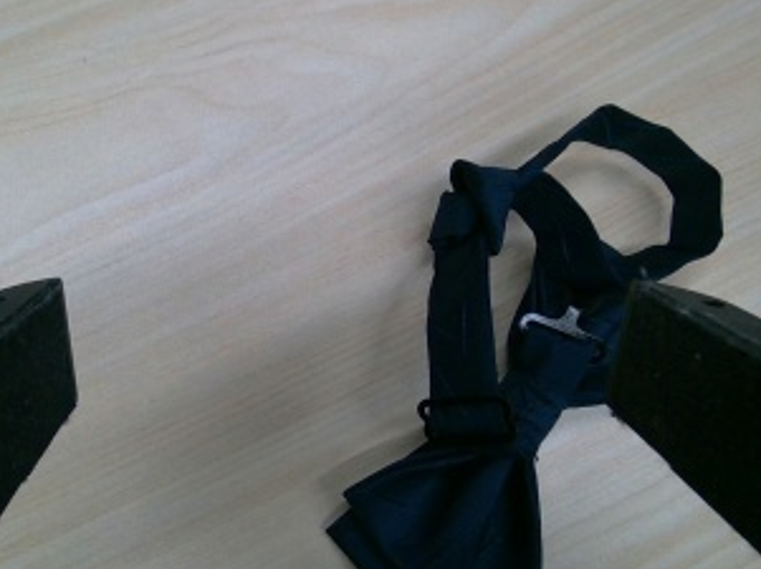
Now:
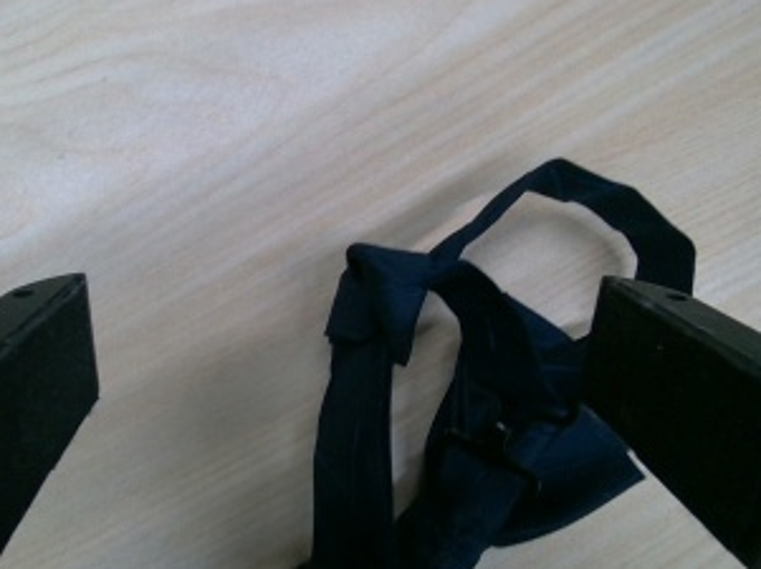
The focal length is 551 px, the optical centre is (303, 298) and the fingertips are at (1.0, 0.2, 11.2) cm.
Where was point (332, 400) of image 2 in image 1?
[438, 286]
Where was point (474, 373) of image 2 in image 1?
[549, 272]
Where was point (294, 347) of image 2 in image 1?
[399, 259]
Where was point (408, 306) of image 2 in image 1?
[502, 205]
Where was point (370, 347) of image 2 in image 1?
[469, 243]
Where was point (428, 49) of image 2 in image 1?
[498, 39]
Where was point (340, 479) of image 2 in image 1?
[451, 334]
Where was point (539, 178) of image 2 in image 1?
[592, 124]
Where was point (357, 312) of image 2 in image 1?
[459, 214]
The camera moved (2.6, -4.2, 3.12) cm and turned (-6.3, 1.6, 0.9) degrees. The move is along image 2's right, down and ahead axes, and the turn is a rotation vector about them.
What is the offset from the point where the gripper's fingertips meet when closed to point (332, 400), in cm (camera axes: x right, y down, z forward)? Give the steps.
In image 1: (438, 286)
Lens distortion: small
Without the rotation = (438, 286) rotated by (6.3, -1.6, -0.9) degrees = (422, 223)
Shift in y = 223 - 400 = -177 px
Pixels from centre = 223 - 298 = -75 px
Depth = (focal length * move down - pixels from centre * move ahead) / shift = (551 * (-4.2) - (-75) * 3.12) / (-177) = (-2314.2 - (-234)) / (-177) = -2080.2 / (-177) = 11.8 cm
Right of the camera = (x - centre x) * depth / focal length = (332 - 303) * 11.8 / 551 = 0.6 cm
Down from the camera = (y - centre y) * depth / focal length = (400 - 298) * 11.8 / 551 = 2.2 cm
From the fingertips = (right, down, depth) - fingertips = (0.6, 2.2, 11.8) - (1.0, 0.2, 11.2) = (-0.4, 2.0, 0.6) cm
Would the fingertips close on that exact spot? no
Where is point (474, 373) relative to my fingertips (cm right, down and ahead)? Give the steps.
In image 1: (549, 272)
Lens distortion: small
Without the rotation = (549, 272) rotated by (6.3, -1.6, -0.9) degrees = (533, 208)
Shift in y = 208 - 373 = -165 px
Pixels from centre = 208 - 298 = -90 px
Depth = (focal length * move down - pixels from centre * move ahead) / shift = (551 * (-4.2) - (-90) * 3.12) / (-165) = (-2314.2 - (-280.8)) / (-165) = -2033.4 / (-165) = 12.3 cm
Right of the camera = (x - centre x) * depth / focal length = (474 - 303) * 12.3 / 551 = 3.8 cm
Down from the camera = (y - centre y) * depth / focal length = (373 - 298) * 12.3 / 551 = 1.7 cm
From the fingertips = (right, down, depth) - fingertips = (3.8, 1.7, 12.3) - (1.0, 0.2, 11.2) = (2.8, 1.5, 1.1) cm
Would the fingertips close on that exact spot? maybe
